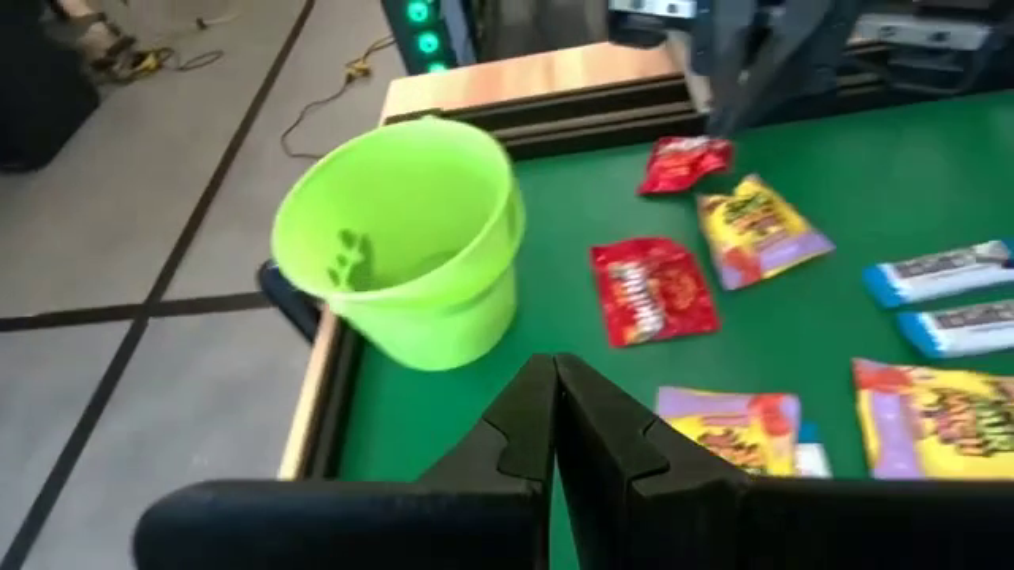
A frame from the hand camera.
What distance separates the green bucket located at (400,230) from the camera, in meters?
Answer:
I'd say 0.383 m.
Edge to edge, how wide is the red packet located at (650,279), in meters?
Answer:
That'd be about 0.070 m.
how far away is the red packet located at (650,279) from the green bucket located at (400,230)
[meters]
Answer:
Roughly 0.185 m in a straight line.
